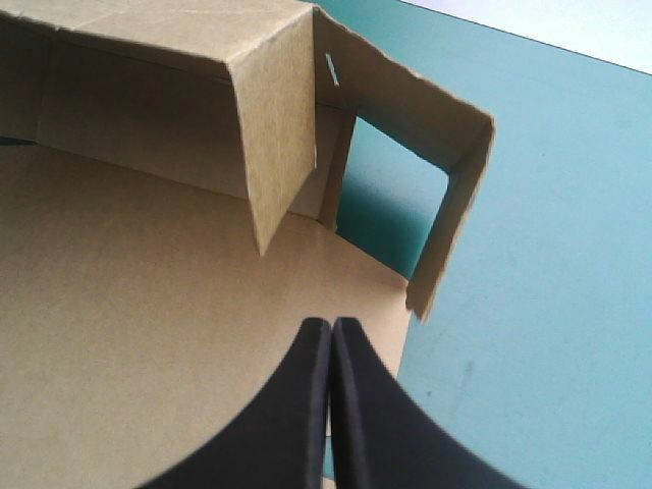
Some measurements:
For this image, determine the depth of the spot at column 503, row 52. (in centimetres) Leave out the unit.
52.6

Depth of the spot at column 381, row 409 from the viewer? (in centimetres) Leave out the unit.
8.0

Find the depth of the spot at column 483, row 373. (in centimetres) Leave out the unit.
38.5

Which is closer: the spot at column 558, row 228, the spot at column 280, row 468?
spot at column 280, row 468

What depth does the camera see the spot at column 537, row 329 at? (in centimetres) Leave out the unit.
40.0

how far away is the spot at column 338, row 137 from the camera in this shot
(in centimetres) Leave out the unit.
41.4

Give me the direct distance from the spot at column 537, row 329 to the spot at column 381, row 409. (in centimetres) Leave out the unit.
36.2

